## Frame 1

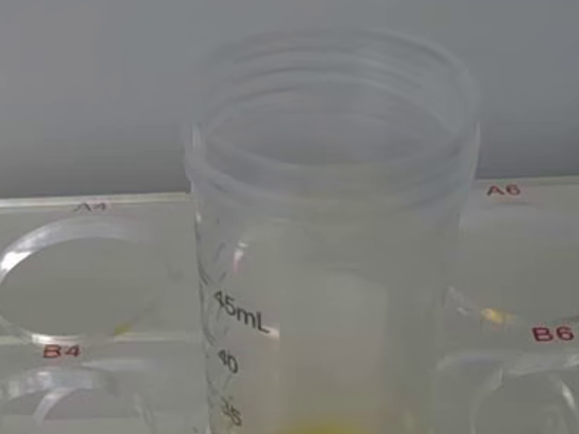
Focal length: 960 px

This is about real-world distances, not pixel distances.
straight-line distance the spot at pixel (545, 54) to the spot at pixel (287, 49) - 76mm.
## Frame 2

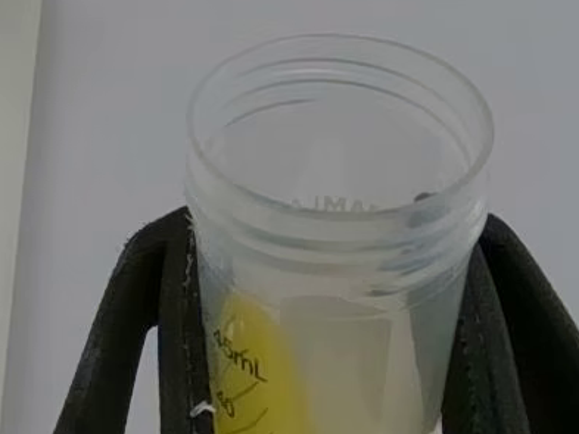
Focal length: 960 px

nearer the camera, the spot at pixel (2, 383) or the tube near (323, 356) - The tube near (323, 356).
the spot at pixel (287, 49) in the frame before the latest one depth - 282mm.
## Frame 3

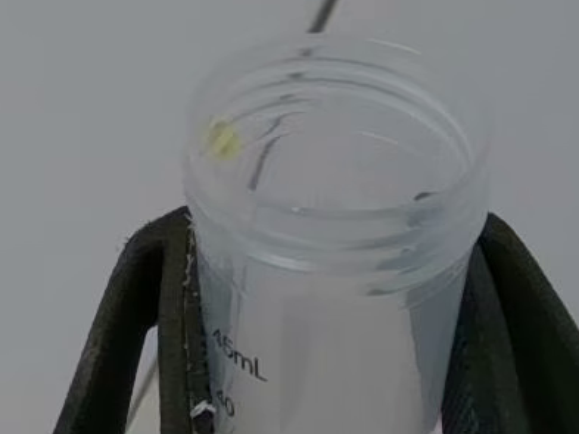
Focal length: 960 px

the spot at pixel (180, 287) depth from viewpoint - 156mm.
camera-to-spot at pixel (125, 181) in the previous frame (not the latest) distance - 401mm.
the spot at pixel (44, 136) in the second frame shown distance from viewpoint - 418mm.
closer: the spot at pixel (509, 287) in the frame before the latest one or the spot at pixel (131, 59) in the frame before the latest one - The spot at pixel (509, 287) in the frame before the latest one.
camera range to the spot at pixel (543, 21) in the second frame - 372mm.
